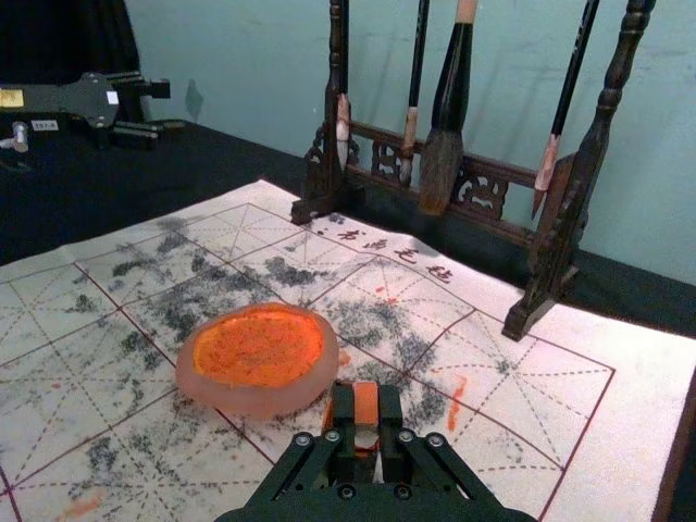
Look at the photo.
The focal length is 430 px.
### Which one's nearer, the small orange-ended block at [367, 404] or the spot at pixel [162, 234]?
[A] the small orange-ended block at [367, 404] [B] the spot at pixel [162, 234]
A

### Quick check: how far is the small orange-ended block at [367, 404] from the spot at pixel [597, 335]?
[A] 141 mm [B] 233 mm
B

### Does the spot at pixel [597, 335] lie beyond 490 mm of the camera?
[A] No [B] Yes
A

### How far away does the spot at pixel [92, 287] sit from the point where this was shot?
[A] 353 mm [B] 165 mm [C] 754 mm
A

### Which one is closer to the lens, the spot at pixel [91, 209] or the spot at pixel [139, 386], in this image?
[A] the spot at pixel [91, 209] [B] the spot at pixel [139, 386]
B

### Report the depth value at the spot at pixel [422, 312].
[A] 322 mm [B] 654 mm
A

### Tell me how far into the scene the spot at pixel [113, 278] sits, measured from the camera.
[A] 365 mm [B] 594 mm [C] 968 mm [D] 224 mm
A

